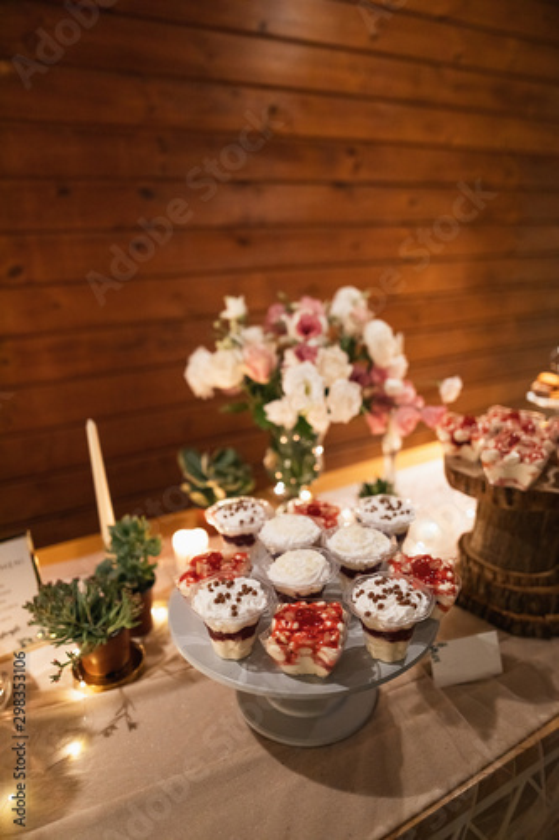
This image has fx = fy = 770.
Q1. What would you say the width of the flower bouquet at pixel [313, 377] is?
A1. ~39.4 centimetres.

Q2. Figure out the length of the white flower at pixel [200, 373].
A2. ~7.4 centimetres.

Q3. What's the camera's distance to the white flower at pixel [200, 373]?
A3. ~112.0 centimetres.

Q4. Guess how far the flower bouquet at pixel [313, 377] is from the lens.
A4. ~104.2 centimetres.

